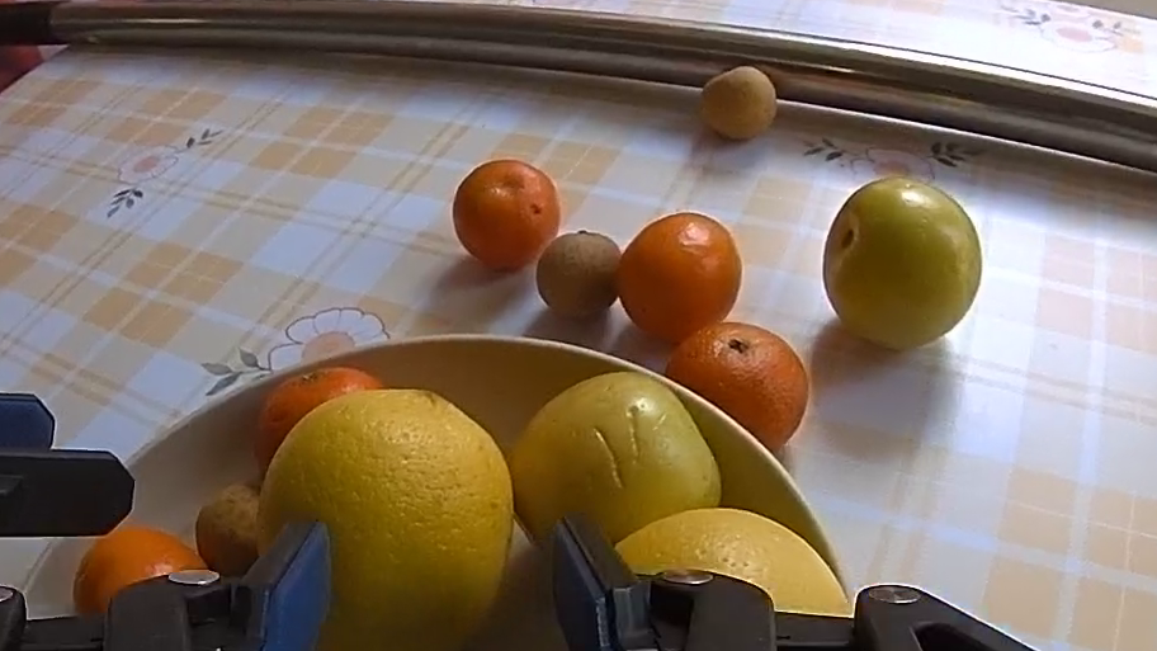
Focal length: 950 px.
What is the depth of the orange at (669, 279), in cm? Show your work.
True size ~ 3.7 cm
Edges: (623, 305), (735, 244)
Size in the image = sqrt((735 - 623)**2 + (305 - 244)**2) = 128 px
Distance = focal length * true size / size in the image = 950 * 3.7 / 128 = 27.5 cm
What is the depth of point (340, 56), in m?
0.466
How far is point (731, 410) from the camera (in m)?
0.222
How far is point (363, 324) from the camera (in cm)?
31.0
